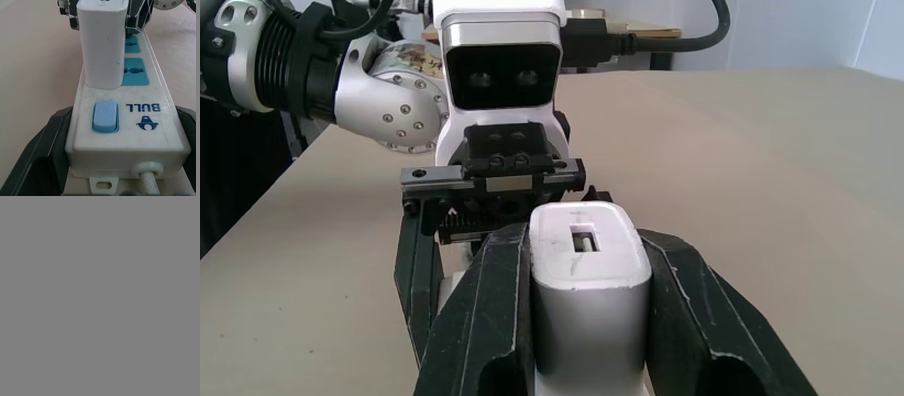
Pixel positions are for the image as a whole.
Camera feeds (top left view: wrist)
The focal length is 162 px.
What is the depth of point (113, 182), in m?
0.09
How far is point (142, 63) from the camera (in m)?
0.12
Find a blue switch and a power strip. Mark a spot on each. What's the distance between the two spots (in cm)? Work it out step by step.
Blue switch: at (105, 117), depth ≈ 8.0 cm
Power strip: at (139, 123), depth ≈ 8.1 cm
Offset in the image plane ≈ 1.7 cm
Depth offset = 8.1 − 8.0 = 0.1 cm
Straight-line distance = √(offset in the image plane² + depth offset²) = √(1.7² + 0.1²) = 1.7 cm
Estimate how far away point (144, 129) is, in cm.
7.8
